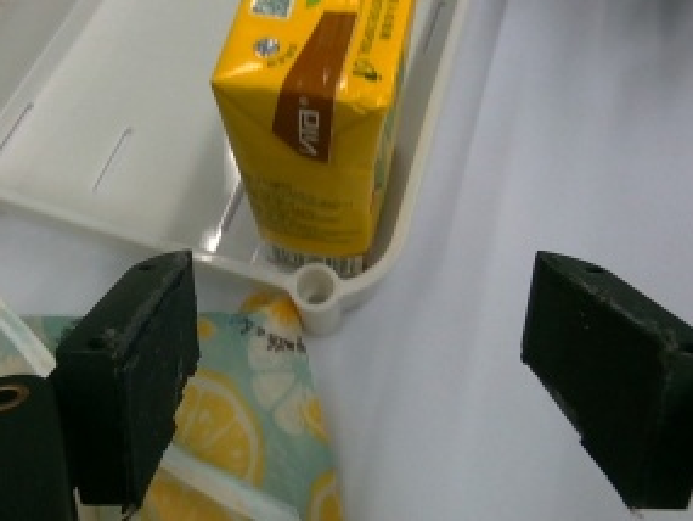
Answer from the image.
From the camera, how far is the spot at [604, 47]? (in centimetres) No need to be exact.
roughly 25 cm
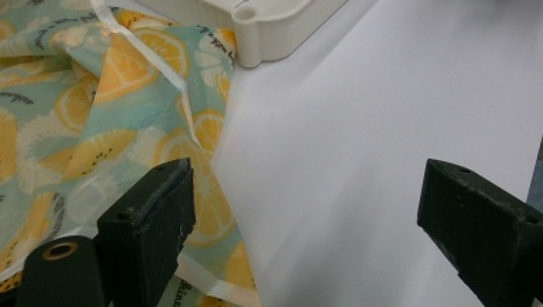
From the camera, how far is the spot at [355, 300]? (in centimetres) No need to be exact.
roughly 13 cm
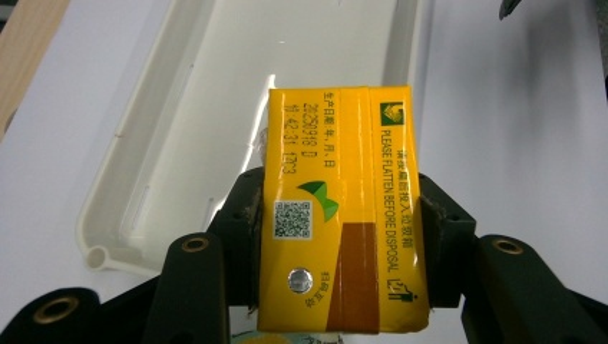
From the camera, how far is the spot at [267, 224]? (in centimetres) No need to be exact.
roughly 8 cm
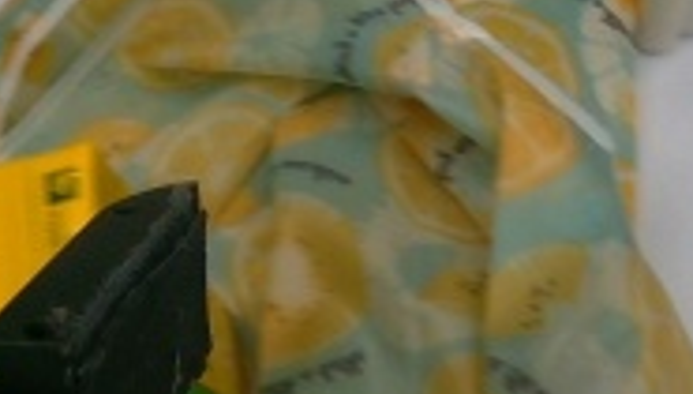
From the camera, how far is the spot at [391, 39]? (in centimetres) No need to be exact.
roughly 22 cm
